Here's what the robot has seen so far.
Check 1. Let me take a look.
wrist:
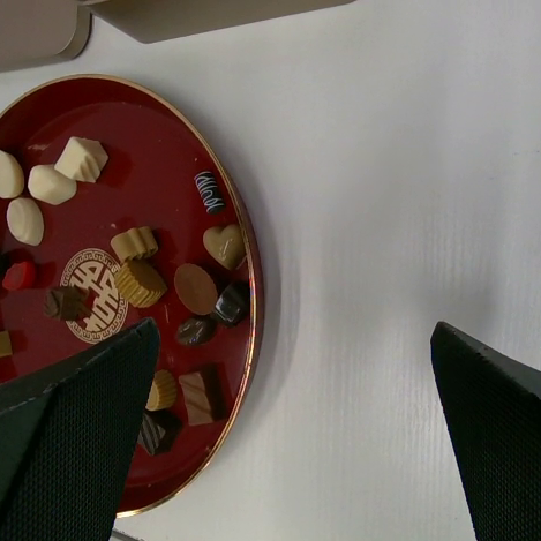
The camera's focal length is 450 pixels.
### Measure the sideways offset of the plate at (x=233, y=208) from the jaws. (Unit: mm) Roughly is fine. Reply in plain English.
Maybe 39 mm to the left.

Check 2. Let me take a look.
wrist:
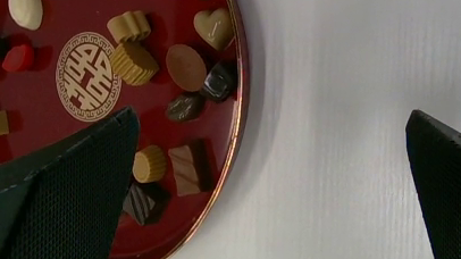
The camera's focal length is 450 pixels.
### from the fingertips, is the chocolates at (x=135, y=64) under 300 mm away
Yes

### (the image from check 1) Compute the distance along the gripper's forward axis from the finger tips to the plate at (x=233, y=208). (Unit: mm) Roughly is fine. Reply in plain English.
127 mm from the fingertips.

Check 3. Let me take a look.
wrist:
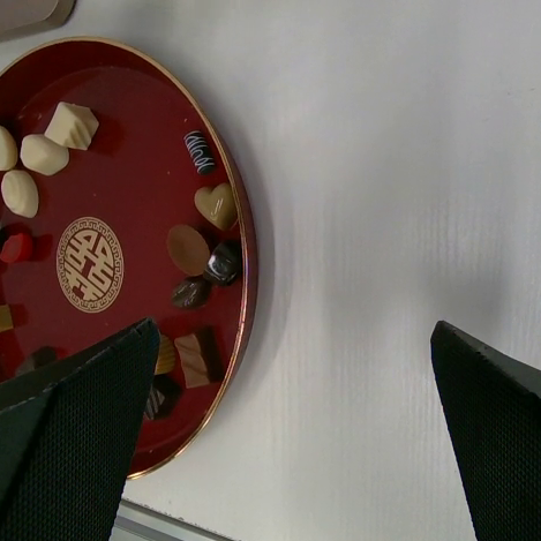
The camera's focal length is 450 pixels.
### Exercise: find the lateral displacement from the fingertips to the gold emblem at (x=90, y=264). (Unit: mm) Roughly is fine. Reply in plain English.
152 mm to the left, approximately.

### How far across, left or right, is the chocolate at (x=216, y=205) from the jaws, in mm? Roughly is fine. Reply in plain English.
Should be 48 mm to the left.

